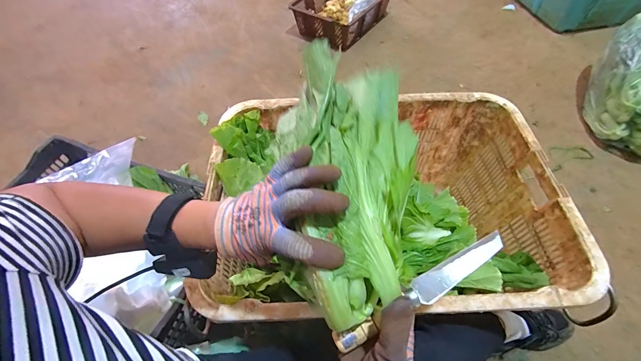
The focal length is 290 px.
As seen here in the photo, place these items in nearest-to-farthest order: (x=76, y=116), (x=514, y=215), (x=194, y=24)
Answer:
(x=514, y=215), (x=76, y=116), (x=194, y=24)

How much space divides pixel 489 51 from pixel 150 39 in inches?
65.50

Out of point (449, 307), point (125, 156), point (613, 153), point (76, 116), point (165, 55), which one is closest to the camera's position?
point (449, 307)

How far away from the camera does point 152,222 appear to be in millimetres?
310

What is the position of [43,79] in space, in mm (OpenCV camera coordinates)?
(-1193, -436, 1264)

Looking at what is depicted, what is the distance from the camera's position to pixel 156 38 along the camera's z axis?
4.664 ft

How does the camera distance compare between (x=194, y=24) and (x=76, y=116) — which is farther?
(x=194, y=24)

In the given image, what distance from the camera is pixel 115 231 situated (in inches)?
12.52

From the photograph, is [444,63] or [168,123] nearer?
[168,123]

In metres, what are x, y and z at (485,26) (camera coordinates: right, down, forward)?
(0.854, -0.798, 1.516)

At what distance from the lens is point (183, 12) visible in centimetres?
167.4

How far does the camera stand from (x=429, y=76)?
1339mm

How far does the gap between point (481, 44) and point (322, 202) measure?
1581 millimetres

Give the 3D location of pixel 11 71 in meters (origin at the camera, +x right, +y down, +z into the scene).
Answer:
(-1.364, -0.479, 1.291)

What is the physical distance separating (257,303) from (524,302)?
1.328 ft

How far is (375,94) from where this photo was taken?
36.4cm

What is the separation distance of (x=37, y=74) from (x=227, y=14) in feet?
3.128

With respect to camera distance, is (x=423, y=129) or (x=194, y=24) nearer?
(x=423, y=129)

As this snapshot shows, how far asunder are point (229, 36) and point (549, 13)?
159.4 centimetres

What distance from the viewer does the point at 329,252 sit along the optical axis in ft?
0.816

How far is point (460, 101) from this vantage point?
2.267 feet

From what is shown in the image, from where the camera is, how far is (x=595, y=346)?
71.2cm

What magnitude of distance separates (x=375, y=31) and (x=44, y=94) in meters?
1.527
